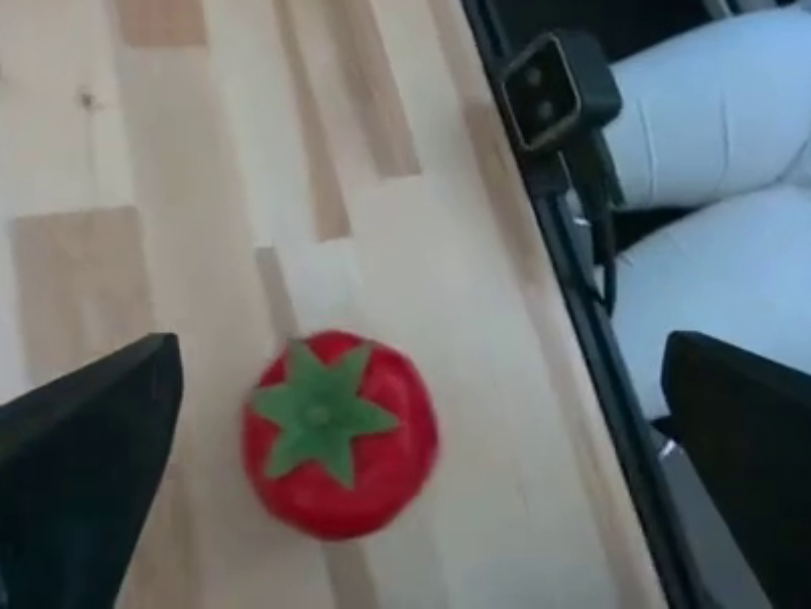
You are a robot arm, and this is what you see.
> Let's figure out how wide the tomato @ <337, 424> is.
6.0 cm
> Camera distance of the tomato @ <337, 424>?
19.9 cm
